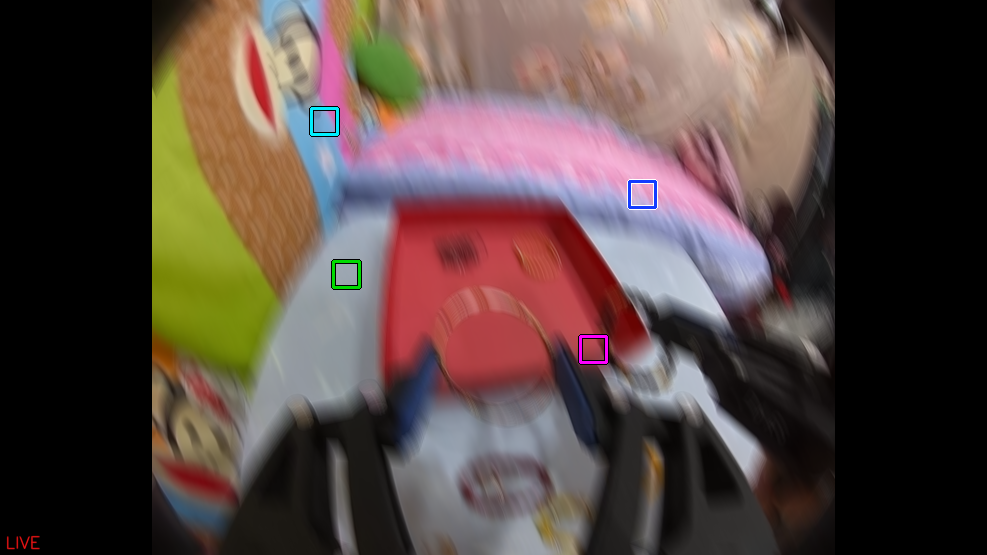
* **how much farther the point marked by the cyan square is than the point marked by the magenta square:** 0.050 metres
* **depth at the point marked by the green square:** 0.288 metres
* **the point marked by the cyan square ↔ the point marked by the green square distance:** 0.273 metres
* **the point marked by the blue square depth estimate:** 0.531 metres
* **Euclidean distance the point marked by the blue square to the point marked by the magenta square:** 0.458 metres
